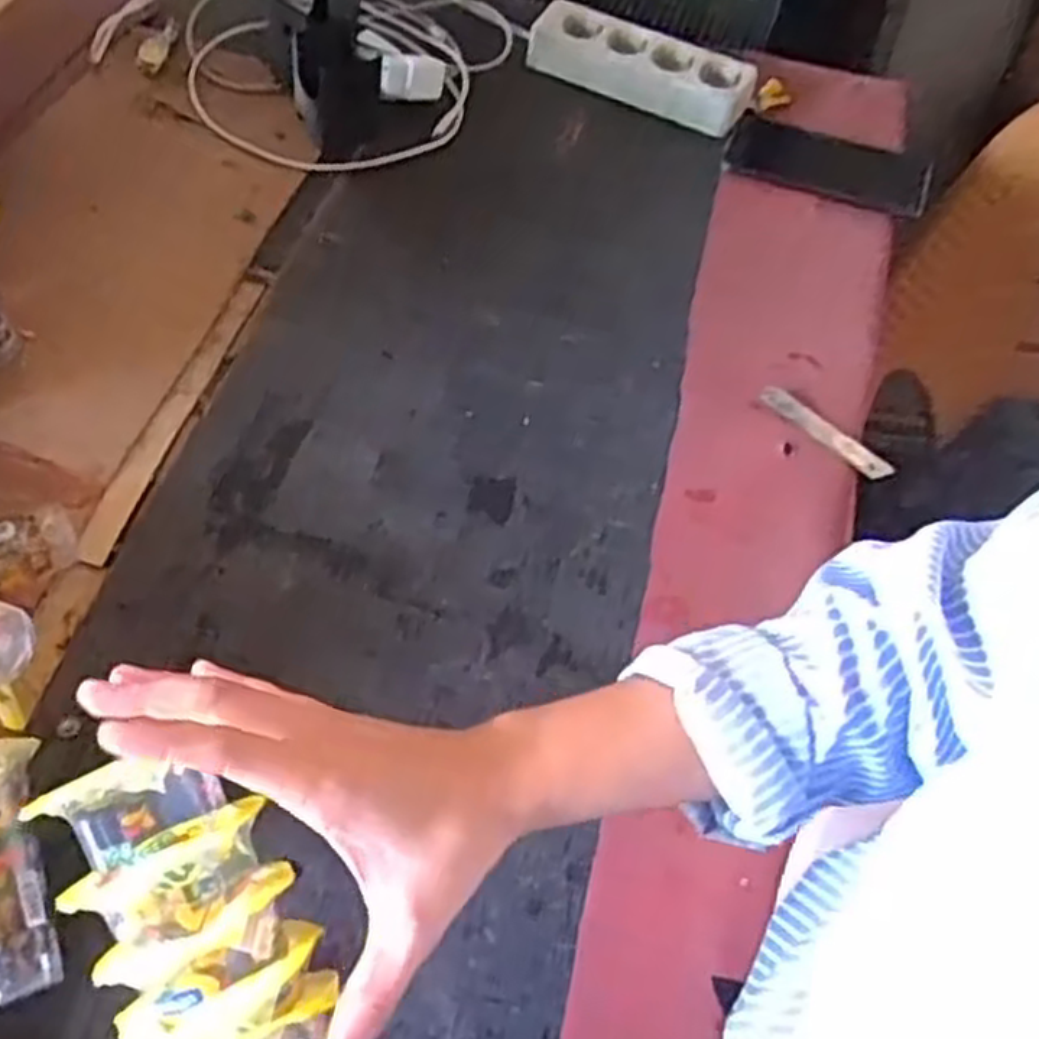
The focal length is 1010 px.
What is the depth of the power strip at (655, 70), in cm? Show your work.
Opposite edges: (530, 27), (750, 105)
Physical span: about 20.9 cm
Span in the image = sqrt((750 - 530)^2 + (105 - 27)^2) = 233 px
Distance = focal length * physical span / span in the image = 1010 * 20.9 / 233 = 90.6 cm
